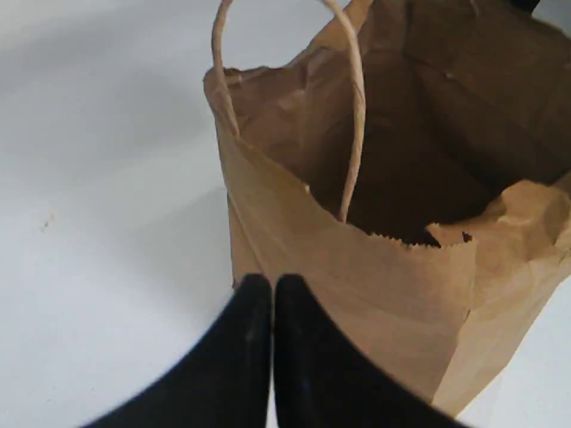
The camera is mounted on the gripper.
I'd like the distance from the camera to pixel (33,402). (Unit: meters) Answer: 0.462 m
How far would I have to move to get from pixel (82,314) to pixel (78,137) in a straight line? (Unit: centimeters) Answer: 24.8 cm
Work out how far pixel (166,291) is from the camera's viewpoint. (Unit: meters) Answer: 0.530 m
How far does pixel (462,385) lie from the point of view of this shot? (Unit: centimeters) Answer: 38.0 cm
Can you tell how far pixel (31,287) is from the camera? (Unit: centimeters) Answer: 53.0 cm
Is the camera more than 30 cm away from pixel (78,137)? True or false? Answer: True
